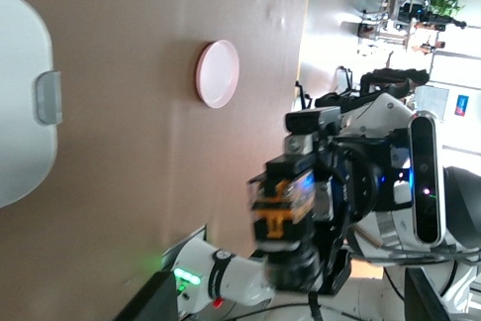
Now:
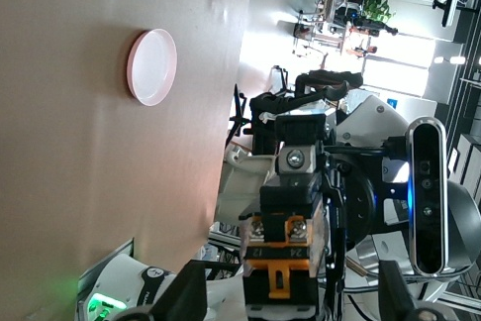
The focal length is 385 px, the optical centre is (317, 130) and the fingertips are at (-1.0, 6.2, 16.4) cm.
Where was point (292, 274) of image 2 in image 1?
[284, 221]
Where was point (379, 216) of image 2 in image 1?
[386, 193]
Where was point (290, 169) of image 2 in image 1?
[290, 152]
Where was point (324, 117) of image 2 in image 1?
[318, 113]
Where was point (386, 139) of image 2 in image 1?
[392, 130]
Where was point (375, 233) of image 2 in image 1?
[383, 210]
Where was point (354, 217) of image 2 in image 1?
[360, 194]
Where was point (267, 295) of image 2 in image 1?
[267, 234]
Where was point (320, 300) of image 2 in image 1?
[306, 242]
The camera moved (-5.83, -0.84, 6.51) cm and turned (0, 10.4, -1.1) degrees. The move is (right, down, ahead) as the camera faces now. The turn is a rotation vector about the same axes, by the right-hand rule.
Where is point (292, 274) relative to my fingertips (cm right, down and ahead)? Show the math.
In image 1: (284, 221)
Lens distortion: small
Corrected for the turn = (284, 221) rotated by (0, -10.4, 1.1) degrees = (210, 223)
Parallax in x = 210 − 292 = -82 px
Pixels from centre = 210 − 317 = -107 px
Depth = (focal length × move right − pixels from centre × move ahead) ÷ parallax = (385 × (-5.83) − (-107) × 6.51) ÷ (-82) = (-2244.55 − (-696.57)) ÷ (-82) = -1547.98 ÷ (-82) = 18.9 cm
Right of the camera = (x − centre x) × depth ÷ focal length = (292 − 317) × 18.9 ÷ 385 = -1.2 cm
Down from the camera = (y − centre y) × depth ÷ focal length = (274 − 130) × 18.9 ÷ 385 = 7.1 cm
Offset = (right, down, depth) − fingertips = (-1.2, 7.1, 18.9) − (-1.0, 6.2, 16.4) = (-0.2, 0.9, 2.5) cm
Is that point where the fingertips would close? no
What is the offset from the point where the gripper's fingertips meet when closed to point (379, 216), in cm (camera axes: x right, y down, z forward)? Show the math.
In image 1: (386, 193)
Lens distortion: small
Corrected for the turn = (386, 193) rotated by (0, -10.4, 1.1) degrees = (314, 193)
Parallax in x = 314 − 379 = -65 px
Pixels from centre = 314 − 317 = -3 px
Depth = (focal length × move right − pixels from centre × move ahead) ÷ parallax = (385 × (-5.83) − (-3) × 6.51) ÷ (-65) = (-2244.55 − (-19.53)) ÷ (-65) = -2225.02 ÷ (-65) = 34.2 cm
Right of the camera = (x − centre x) × depth ÷ focal length = (379 − 317) × 34.2 ÷ 385 = 5.5 cm
Down from the camera = (y − centre y) × depth ÷ focal length = (216 − 130) × 34.2 ÷ 385 = 7.6 cm
Offset = (right, down, depth) − fingertips = (5.5, 7.6, 34.2) − (-1.0, 6.2, 16.4) = (6.5, 1.4, 17.8) cm
Is that point where the fingertips would close? no
